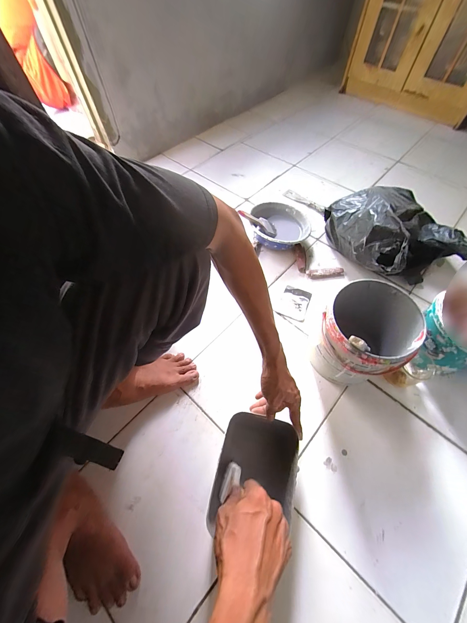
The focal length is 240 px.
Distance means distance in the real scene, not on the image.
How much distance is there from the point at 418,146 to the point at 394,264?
2.972 ft

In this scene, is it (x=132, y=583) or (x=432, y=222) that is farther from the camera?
(x=432, y=222)

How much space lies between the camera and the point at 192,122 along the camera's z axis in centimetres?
110.9

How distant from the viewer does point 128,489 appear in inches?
18.96

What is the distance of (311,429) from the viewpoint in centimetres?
53.5

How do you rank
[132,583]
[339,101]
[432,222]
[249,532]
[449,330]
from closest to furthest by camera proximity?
[249,532] < [132,583] < [449,330] < [432,222] < [339,101]

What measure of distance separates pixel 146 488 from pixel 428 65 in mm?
1895

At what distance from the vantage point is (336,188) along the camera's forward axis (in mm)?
962

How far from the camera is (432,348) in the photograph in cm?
53.8

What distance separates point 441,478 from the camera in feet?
1.602

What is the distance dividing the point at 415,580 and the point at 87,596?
54.8 cm

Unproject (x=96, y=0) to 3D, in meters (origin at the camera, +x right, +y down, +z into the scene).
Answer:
(-0.374, -0.850, 0.664)

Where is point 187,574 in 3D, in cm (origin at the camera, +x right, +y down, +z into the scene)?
(-8.0, 45.5, 42.1)

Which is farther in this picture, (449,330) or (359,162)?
(359,162)

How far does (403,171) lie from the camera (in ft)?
3.362

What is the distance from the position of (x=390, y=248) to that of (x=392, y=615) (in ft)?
2.303

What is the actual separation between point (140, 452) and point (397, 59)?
6.576ft

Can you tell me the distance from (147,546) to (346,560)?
0.355 m

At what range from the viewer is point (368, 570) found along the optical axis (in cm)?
42.1

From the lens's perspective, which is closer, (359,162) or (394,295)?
(394,295)

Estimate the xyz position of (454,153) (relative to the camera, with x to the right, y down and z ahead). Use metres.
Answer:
(0.966, -0.692, 1.062)

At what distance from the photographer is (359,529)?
0.449 meters

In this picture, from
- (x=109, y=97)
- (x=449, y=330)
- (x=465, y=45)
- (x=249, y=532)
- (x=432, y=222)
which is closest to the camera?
(x=249, y=532)
